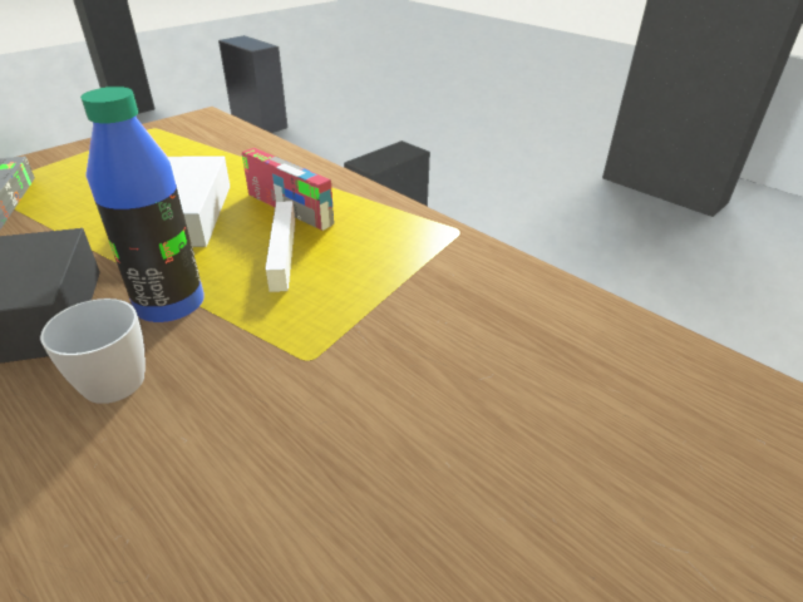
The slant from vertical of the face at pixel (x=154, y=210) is 0 degrees.
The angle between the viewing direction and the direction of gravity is 52 degrees.
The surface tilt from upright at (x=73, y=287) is 0 degrees.
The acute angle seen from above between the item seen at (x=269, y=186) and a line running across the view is 40 degrees.
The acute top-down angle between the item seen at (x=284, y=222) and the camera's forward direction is 6 degrees.
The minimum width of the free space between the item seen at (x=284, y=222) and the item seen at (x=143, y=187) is 5.2 cm.
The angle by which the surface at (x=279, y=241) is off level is 0 degrees.
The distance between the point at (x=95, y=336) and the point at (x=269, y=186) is 24.1 cm.
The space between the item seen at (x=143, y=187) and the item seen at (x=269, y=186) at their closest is 12.9 cm.
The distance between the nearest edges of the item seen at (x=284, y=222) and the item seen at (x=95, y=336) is 10.9 cm.
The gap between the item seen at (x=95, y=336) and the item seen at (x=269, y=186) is 20.6 cm.
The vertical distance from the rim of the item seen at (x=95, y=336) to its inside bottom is 4.8 cm.
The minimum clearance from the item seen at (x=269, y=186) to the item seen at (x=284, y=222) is 0.5 cm.
